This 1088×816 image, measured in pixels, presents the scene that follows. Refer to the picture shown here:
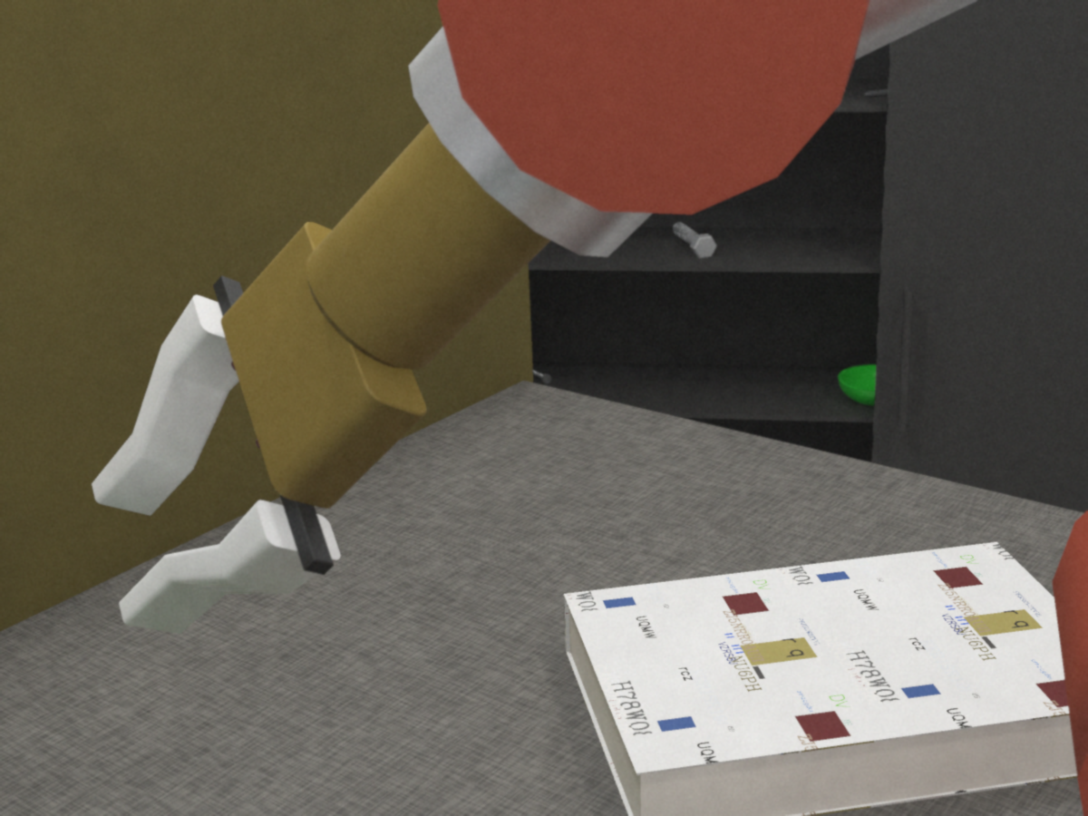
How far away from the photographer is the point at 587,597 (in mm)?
785

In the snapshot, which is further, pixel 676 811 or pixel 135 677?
pixel 135 677

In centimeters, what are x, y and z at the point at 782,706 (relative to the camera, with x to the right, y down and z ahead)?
(10.6, 13.3, 68.4)

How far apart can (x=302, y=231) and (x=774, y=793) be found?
1.077 ft

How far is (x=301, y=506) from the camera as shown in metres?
0.48

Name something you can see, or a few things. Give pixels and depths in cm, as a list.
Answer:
- book (825,684): 69.9 cm

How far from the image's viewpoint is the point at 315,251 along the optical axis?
18.53 inches

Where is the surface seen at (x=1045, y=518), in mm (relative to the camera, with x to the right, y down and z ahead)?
(302, 66, 927)

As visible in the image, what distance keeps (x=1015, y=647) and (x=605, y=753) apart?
19.9 centimetres

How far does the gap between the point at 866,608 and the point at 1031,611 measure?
8.0 cm

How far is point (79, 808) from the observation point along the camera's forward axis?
69.1cm

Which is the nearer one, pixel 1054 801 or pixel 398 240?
pixel 398 240

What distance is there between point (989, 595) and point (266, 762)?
1.195 feet

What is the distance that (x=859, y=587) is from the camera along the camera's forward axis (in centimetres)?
78.4

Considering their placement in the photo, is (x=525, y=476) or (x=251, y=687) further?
(x=525, y=476)

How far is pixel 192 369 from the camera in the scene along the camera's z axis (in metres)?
0.53

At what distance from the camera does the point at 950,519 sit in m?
0.93

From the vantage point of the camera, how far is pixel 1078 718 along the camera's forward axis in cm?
43.3
